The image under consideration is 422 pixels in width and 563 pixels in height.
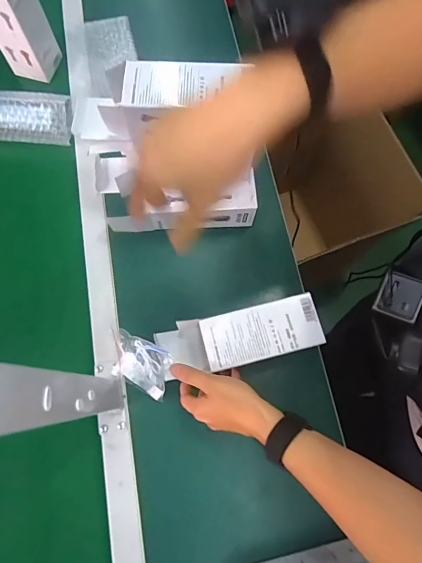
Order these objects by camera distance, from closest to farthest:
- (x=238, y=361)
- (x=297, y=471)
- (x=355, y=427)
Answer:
(x=297, y=471), (x=238, y=361), (x=355, y=427)

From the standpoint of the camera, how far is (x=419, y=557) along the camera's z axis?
31.8 centimetres

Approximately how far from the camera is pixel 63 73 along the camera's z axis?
2.318 feet

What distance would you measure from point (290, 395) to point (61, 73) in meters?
0.716

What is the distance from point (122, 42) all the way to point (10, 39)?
0.659 ft

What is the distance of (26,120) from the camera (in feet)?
2.019

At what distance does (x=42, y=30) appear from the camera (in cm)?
63.3

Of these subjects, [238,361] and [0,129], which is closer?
[238,361]

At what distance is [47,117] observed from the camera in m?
0.617

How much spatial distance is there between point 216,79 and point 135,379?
1.376 feet

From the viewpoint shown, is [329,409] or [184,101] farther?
[329,409]

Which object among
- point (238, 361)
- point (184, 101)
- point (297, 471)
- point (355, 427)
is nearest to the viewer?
point (297, 471)

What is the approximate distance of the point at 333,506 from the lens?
37.1cm

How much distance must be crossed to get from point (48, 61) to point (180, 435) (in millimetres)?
680

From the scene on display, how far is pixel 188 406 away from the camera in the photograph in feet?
1.670

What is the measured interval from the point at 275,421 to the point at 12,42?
0.717m

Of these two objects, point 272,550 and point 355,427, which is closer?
point 272,550

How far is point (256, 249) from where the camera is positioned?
25.05 inches

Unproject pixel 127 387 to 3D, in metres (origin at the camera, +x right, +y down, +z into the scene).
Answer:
(-0.123, 0.156, 0.558)

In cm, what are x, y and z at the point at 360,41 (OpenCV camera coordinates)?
(11.6, -18.5, 28.6)

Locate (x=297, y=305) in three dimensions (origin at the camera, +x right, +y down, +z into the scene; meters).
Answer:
(0.121, 0.033, 0.529)

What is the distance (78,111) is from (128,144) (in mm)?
88

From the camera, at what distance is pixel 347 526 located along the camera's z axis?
360mm
